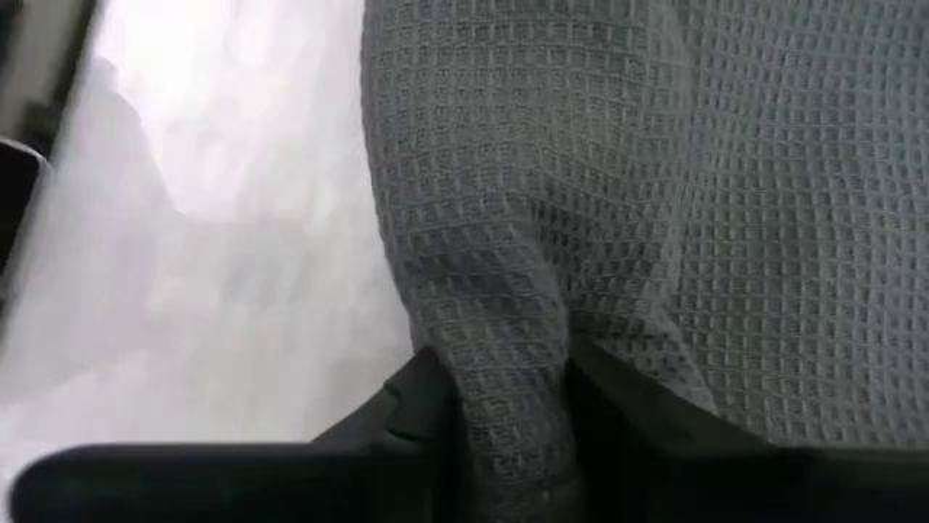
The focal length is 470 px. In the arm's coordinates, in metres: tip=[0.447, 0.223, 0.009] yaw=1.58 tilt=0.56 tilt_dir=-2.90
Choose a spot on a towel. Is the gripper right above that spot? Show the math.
Towel: pixel (501, 334)
Spot straight below the gripper: (510, 343)
Error right in the image ≈ 0.000 m
Error up in the image ≈ 0.001 m
Image right, in the arm's axes = (cos(yaw), sin(yaw)) = (cos(1.58), sin(1.58)) = (-0.009, 1.000)
Image up, in the arm's axes = (-sin(yaw), cos(yaw)) = (-1.000, -0.009)
Move = error right × image right + error up × image up = 0.000 × (-0.009, 1.000) + 0.001 × (-1.000, -0.009) = (-0.001, 0.000) m
Target = tip + move = (0.447, 0.223) + (-0.001, 0.000) = (0.446, 0.223) m
Length of the move = √((-0.001)² + 0.000²) = 0.001 m
Lined up (within 0.02 m)? 0.001 < 0.02, so yes
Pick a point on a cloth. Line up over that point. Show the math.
Cloth: pixel (501, 385)
Spot straight below the gripper: (510, 343)
Error right in the image ≈ 0.000 m
Error up in the image ≈ -0.008 m
Image right, in the arm's axes = (cos(yaw), sin(yaw)) = (cos(1.58), sin(1.58)) = (-0.009, 1.000)
Image up, in the arm's axes = (-sin(yaw), cos(yaw)) = (-1.000, -0.009)
Move = error right × image right + error up × image up = 0.000 × (-0.009, 1.000) + (-0.008) × (-1.000, -0.009) = (0.008, 0.000) m
Target = tip + move = (0.447, 0.223) + (0.008, 0.000) = (0.455, 0.223) m
Length of the move = √(0.008² + 0.000²) = 0.008 m
Lined up before moving (within 0.02 m)? 0.008 < 0.02, so yes
